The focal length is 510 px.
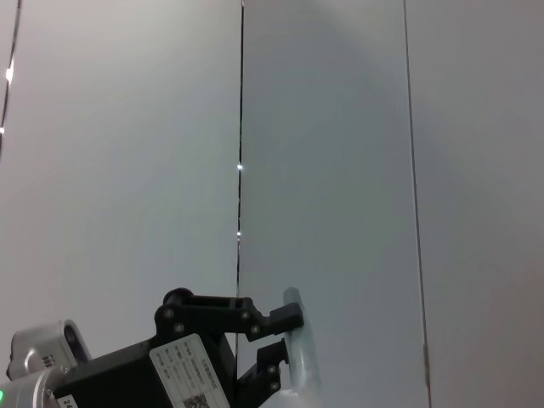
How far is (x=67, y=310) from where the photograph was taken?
767 mm

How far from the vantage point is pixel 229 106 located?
3.305 feet

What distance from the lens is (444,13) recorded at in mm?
659

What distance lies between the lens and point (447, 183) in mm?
617

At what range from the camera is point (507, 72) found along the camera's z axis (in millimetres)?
578

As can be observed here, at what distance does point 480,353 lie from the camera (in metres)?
0.552

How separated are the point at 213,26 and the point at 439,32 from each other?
513 mm

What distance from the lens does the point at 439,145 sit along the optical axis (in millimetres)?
634

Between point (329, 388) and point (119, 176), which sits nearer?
point (329, 388)

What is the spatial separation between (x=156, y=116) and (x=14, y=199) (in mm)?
275

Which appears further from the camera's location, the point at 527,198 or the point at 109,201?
the point at 109,201

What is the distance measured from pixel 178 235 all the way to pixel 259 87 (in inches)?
12.78

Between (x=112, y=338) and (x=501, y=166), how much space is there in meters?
0.600

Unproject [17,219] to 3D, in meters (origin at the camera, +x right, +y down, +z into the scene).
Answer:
(-0.378, 0.021, 0.753)

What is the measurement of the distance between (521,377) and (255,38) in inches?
30.30

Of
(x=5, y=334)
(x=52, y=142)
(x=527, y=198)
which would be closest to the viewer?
(x=527, y=198)

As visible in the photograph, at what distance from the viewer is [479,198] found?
22.88 inches

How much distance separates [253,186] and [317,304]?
28.0cm

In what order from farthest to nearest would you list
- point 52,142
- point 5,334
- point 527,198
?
point 52,142 → point 5,334 → point 527,198

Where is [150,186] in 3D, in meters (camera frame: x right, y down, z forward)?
(-0.219, -0.032, 0.880)

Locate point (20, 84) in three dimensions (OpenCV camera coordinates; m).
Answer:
(-0.396, -0.186, 0.800)

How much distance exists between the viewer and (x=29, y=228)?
76.0 cm
